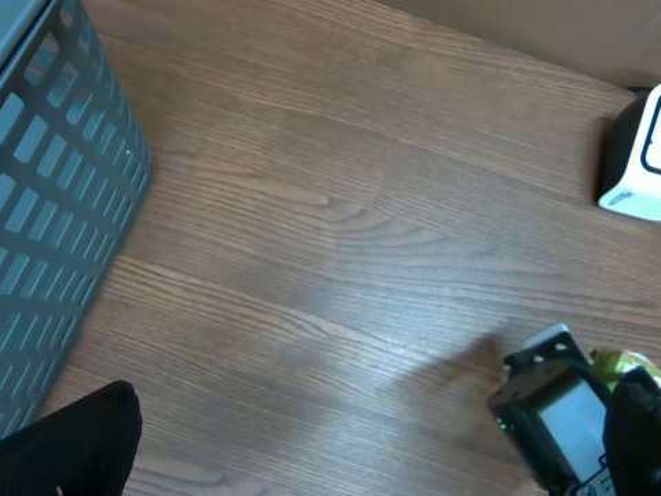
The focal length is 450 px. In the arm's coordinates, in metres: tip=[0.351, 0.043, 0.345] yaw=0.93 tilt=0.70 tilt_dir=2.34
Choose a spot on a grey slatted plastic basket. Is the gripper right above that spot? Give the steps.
Grey slatted plastic basket: at (37, 164)
Spot straight below the gripper: (313, 368)
Gap right in the picture ~ -0.167 m
Gap up in the picture ~ 0.116 m
Picture right, in the arm's axes = (cos(yaw), sin(yaw)) = (cos(0.93), sin(0.93)) = (0.598, 0.802)
Picture up, in the arm's axes = (-sin(yaw), cos(yaw)) = (-0.802, 0.598)
Move = gap right * picture right + gap up * picture up = -0.167 * (0.598, 0.802) + 0.116 * (-0.802, 0.598) = (-0.193, -0.065) m
Target = tip + move = (0.351, 0.043) + (-0.193, -0.065) = (0.158, -0.022) m
Length of the move = sqrt((-0.193)**2 + (-0.065)**2) = 0.204 m
Lined up (within 0.02 m)? 0.204 >= 0.02, so no
